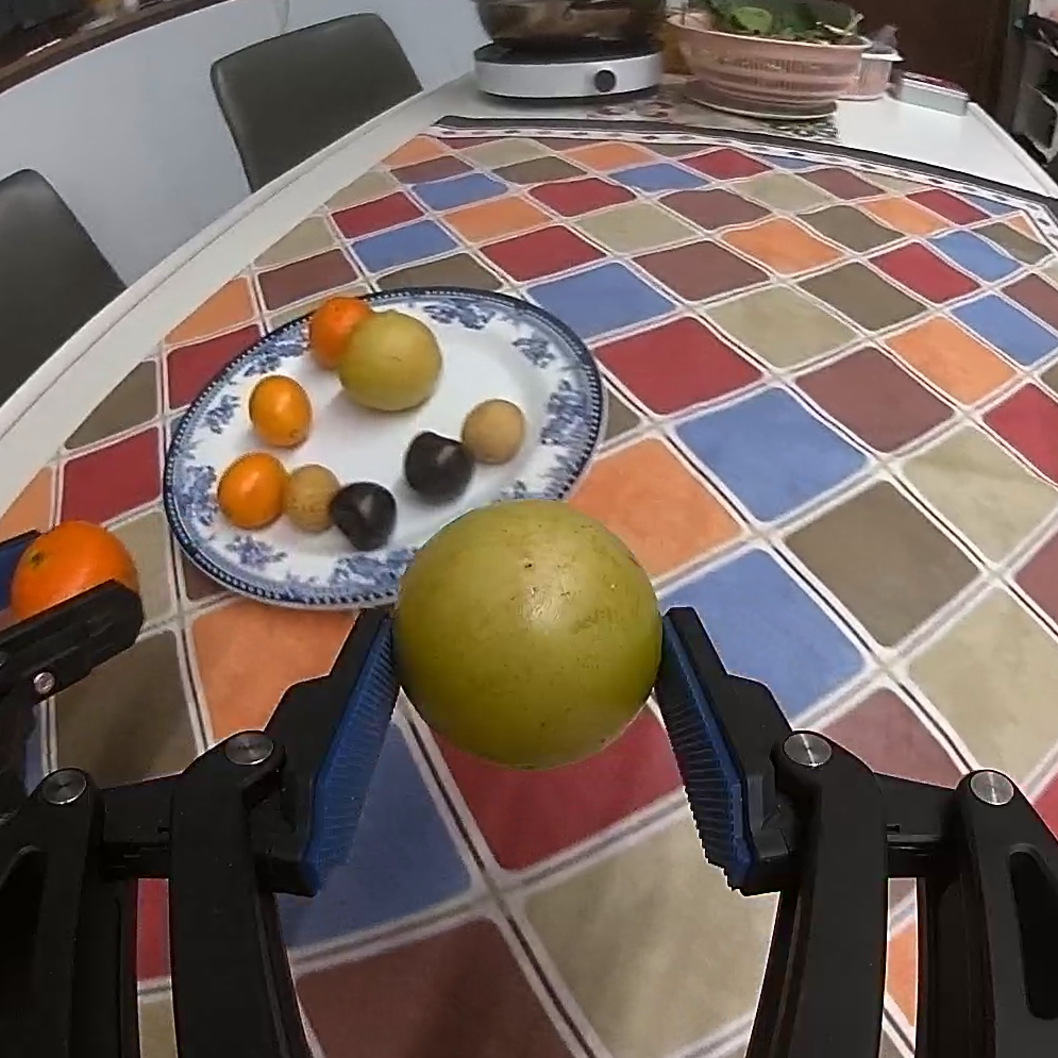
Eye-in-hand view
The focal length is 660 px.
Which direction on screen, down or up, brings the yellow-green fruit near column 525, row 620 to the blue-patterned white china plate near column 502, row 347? up
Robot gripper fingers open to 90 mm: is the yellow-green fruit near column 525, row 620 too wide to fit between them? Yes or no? no
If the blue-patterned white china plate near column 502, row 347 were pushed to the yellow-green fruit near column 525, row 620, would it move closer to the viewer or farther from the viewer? closer
